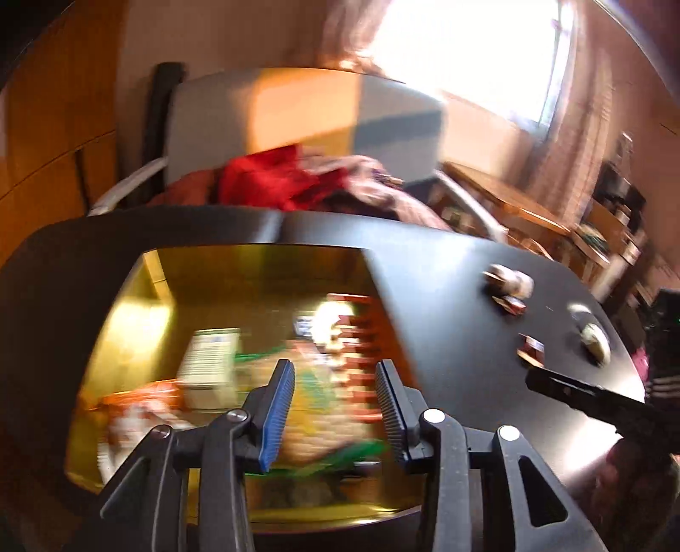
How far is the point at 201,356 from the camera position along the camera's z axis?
7.00 inches

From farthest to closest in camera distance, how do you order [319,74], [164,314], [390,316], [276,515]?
[319,74], [164,314], [390,316], [276,515]

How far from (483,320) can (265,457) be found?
359 millimetres

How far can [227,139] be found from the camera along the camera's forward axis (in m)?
0.80

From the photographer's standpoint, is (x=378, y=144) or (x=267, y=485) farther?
(x=378, y=144)

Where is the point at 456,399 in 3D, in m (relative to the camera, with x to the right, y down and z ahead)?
(0.128, 0.109, 0.238)

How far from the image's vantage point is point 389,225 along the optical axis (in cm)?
49.5

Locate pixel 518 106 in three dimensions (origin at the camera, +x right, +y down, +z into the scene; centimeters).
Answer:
(107.3, -110.5, 92.7)

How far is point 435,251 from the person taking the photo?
0.45m

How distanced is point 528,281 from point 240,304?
1.493ft

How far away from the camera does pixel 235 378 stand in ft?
0.59

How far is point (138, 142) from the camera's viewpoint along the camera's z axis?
913 mm

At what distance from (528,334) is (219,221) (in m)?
0.56

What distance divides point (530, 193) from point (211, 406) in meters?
1.80

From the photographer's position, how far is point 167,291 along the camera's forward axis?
0.29 metres

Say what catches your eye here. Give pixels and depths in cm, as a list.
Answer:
- orange wrapper [140, 397]: 13.3 cm
- gold container [127, 322]: 21.0 cm

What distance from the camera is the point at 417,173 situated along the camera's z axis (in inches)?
36.31

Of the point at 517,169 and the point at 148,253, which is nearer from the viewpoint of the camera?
the point at 148,253
